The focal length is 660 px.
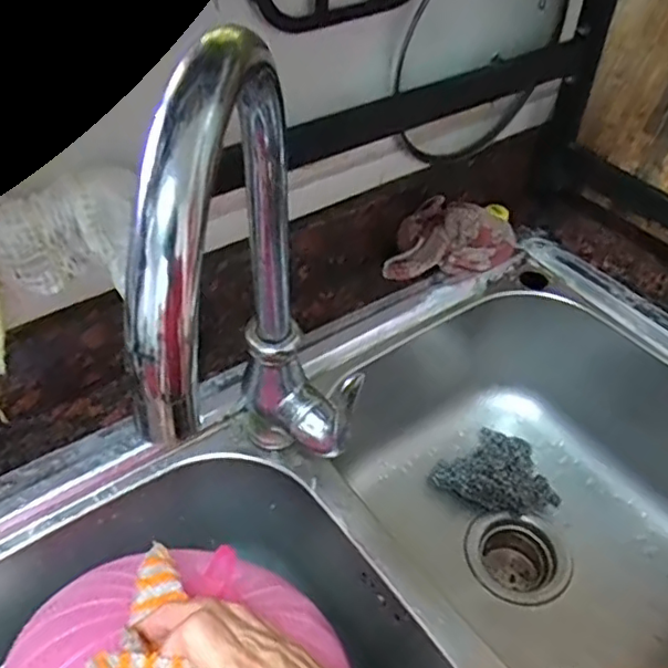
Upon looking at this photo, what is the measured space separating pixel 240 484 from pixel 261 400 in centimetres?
10.5

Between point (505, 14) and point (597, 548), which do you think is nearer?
point (505, 14)

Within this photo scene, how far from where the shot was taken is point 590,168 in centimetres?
78.9

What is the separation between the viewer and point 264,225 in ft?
1.291

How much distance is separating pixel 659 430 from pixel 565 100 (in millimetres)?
393

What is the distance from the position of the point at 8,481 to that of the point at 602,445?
632mm

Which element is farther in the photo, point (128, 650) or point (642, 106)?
point (642, 106)

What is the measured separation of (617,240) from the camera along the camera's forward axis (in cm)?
82.2

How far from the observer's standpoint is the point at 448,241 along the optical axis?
0.737 metres

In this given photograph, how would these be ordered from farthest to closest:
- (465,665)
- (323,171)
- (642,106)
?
(642,106)
(323,171)
(465,665)

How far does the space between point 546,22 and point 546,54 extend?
0.054m

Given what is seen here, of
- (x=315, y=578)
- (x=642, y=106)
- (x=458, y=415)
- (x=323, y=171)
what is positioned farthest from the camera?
(x=458, y=415)

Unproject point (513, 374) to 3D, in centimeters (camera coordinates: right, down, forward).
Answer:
(22.6, 5.1, 83.2)

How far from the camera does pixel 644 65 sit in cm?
75.3

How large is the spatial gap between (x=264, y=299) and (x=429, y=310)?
307 mm

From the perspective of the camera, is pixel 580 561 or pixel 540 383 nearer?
pixel 580 561

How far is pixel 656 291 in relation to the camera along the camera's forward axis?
0.753 m

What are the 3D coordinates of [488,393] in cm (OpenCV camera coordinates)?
(20.0, 7.7, 85.5)

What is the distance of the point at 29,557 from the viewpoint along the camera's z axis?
1.765ft

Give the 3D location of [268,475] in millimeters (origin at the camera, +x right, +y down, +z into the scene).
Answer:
(-56, 120, 564)

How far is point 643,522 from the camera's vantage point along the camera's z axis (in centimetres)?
74.9

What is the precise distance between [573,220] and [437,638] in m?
0.587

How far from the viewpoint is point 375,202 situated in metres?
0.712
